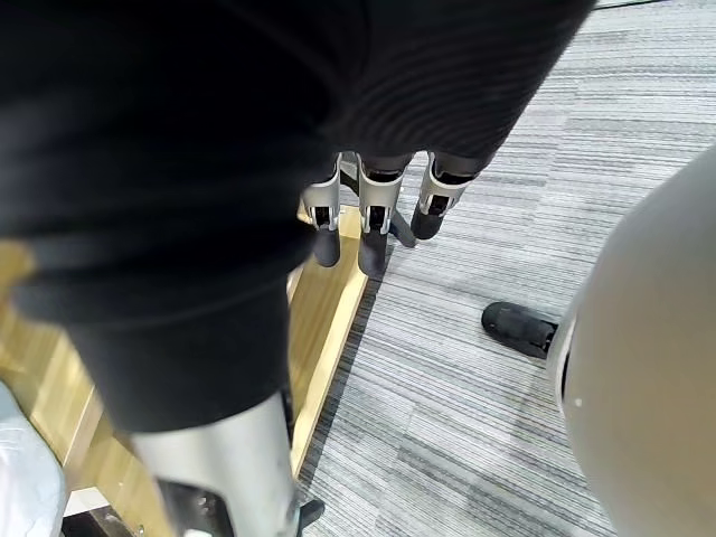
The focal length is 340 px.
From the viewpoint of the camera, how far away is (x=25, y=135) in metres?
0.037

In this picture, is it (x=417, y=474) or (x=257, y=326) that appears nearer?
(x=257, y=326)

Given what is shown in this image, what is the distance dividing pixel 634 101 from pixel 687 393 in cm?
61.9

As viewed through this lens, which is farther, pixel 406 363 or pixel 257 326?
pixel 406 363

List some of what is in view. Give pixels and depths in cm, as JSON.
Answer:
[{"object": "grey striped carpet", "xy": [503, 168], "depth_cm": 58.9}]

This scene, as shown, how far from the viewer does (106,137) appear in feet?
0.130

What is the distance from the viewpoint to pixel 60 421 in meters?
0.281

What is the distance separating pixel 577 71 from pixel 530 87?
688mm

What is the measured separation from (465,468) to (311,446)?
289mm

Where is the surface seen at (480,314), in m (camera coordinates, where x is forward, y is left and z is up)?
(0.557, -0.220, -0.052)

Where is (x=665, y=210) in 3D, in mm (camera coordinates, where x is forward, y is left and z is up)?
(117, -112, 26)

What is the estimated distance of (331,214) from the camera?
140 mm

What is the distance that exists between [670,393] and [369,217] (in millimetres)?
121

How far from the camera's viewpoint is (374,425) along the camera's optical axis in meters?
0.603

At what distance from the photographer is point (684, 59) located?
0.489 m

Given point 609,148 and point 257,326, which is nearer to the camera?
point 257,326

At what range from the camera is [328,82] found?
0.054 meters

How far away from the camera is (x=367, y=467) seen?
1.945ft
